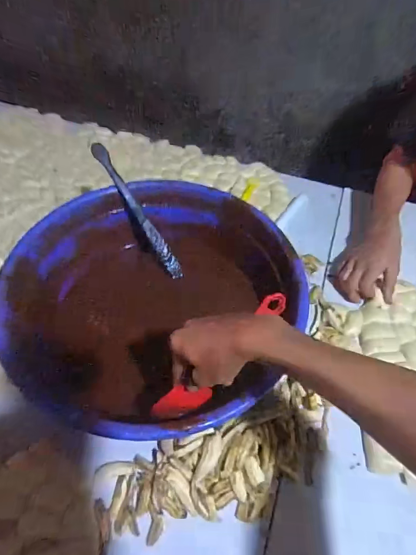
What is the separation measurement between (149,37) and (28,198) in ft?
2.24

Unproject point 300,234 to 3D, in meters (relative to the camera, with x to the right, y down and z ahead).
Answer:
(0.199, -0.092, 0.734)

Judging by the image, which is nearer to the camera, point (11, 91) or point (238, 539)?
point (238, 539)

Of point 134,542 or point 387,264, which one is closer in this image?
point 134,542

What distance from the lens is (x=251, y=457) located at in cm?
46.0

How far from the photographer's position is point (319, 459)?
475 millimetres

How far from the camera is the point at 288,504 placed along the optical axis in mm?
450

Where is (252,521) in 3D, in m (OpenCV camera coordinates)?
(0.056, 0.311, 0.436)

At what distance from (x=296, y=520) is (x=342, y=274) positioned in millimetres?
405

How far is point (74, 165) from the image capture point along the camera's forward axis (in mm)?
883

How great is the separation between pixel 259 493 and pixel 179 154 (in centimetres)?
78.1

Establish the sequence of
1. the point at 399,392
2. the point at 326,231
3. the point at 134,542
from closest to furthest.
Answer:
1. the point at 399,392
2. the point at 134,542
3. the point at 326,231

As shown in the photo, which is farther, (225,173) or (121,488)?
(225,173)

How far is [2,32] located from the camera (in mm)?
929

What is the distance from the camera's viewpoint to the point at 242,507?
44.0 centimetres

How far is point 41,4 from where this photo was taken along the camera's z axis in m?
0.94

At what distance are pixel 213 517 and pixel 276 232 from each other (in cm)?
40.6

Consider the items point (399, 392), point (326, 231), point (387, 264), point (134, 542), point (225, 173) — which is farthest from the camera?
point (225, 173)

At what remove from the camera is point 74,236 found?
570 mm

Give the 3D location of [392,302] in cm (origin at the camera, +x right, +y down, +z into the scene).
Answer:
(34.9, 4.7, 64.7)

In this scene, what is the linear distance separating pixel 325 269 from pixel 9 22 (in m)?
1.05

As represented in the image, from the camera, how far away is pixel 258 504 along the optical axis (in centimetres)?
44.2

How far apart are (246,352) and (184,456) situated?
9.95 inches
